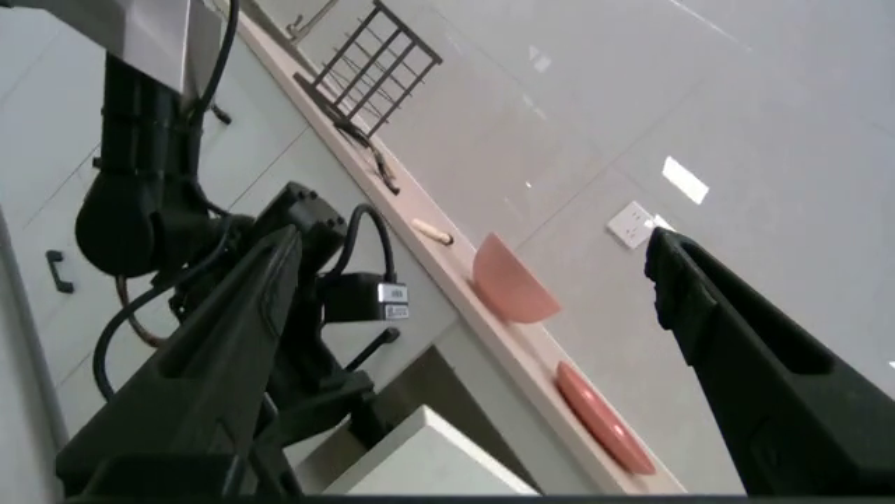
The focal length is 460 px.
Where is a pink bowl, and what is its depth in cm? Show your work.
Pixel: (511, 291)
Edges: (475, 253), (538, 321)
Size in the image = sqrt((538 - 475)^2 + (321 - 253)^2) = 93 px
Actual size: about 12.2 cm
Depth = focal length * actual size / size in the image = 460 * 12.2 / 93 = 60.3 cm
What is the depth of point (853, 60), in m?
0.95
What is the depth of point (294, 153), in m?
0.71
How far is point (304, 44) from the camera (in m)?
1.48
